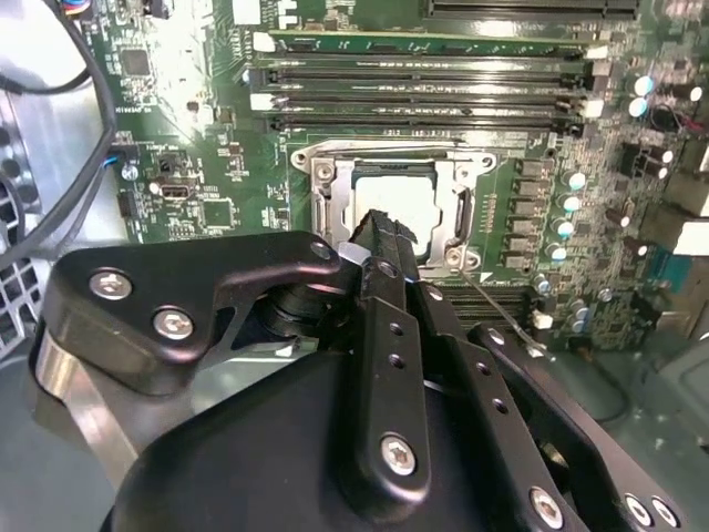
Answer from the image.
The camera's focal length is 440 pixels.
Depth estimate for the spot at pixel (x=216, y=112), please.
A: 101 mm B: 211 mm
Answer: B
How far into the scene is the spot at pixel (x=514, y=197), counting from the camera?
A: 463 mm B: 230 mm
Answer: B
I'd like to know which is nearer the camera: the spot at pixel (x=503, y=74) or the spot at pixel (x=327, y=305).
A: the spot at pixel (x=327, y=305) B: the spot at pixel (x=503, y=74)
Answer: A
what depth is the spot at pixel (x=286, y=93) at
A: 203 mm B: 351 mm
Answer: A
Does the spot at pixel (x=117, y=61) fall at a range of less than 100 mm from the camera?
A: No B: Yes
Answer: A
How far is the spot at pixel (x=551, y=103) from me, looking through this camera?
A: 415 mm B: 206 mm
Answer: B
